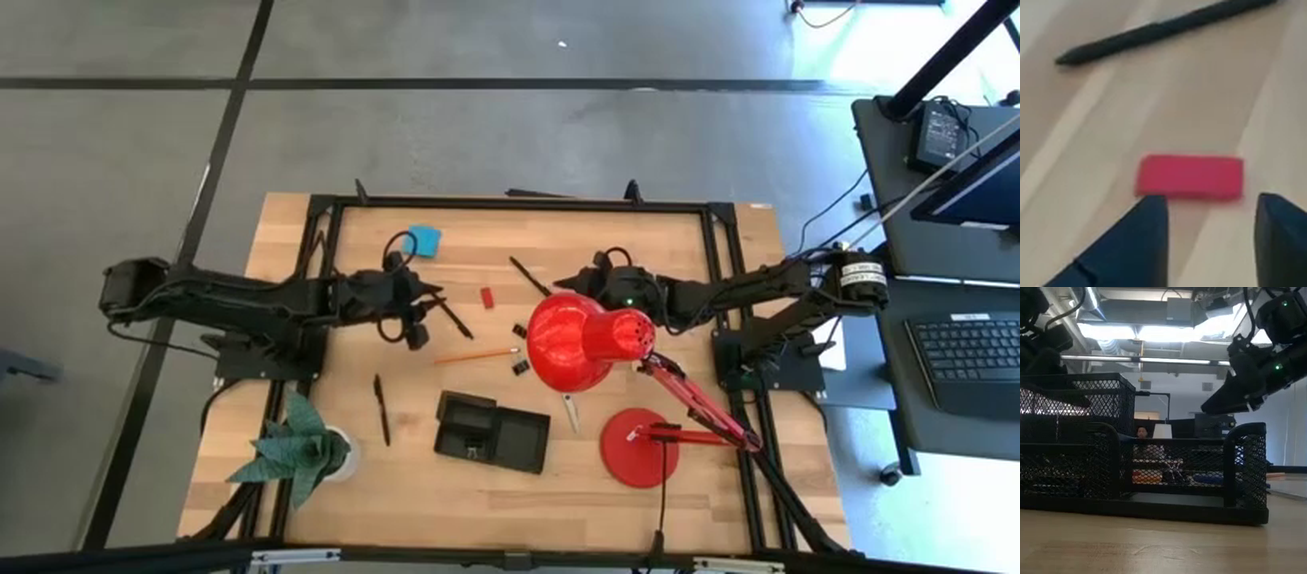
Along the camera's viewing axis, point 1224,196 is 247 millimeters out.
The distance from point 1235,26 to point 1224,196 is 120 millimeters.
The distance between the camera and point 1039,265 comes out to 238 millimeters.
The estimated distance from point 1132,197 to point 1039,265 is 51 millimeters.
From where the picture was taken, point 1038,71 is about 315 millimeters away.
Point 1229,0 and point 1038,71 sit about 121 millimeters from each other.
